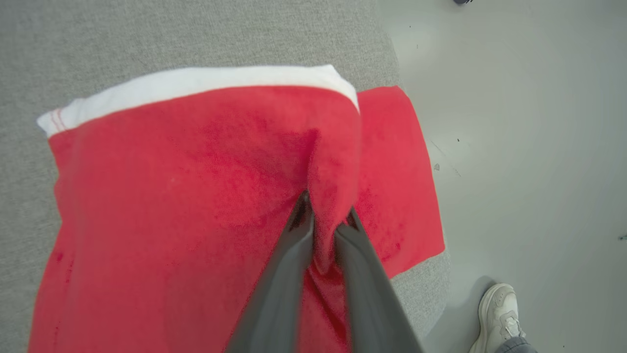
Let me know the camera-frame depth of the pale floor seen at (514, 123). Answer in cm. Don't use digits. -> sixty-two centimetres
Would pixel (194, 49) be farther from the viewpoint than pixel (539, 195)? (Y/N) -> N
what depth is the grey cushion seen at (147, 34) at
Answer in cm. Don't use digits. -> seventeen centimetres
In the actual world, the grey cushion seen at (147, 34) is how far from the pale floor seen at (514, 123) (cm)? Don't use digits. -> seventy-nine centimetres
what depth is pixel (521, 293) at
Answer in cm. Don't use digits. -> seventy centimetres
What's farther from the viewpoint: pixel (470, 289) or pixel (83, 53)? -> pixel (470, 289)
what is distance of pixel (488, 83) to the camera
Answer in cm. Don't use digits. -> sixty-two centimetres
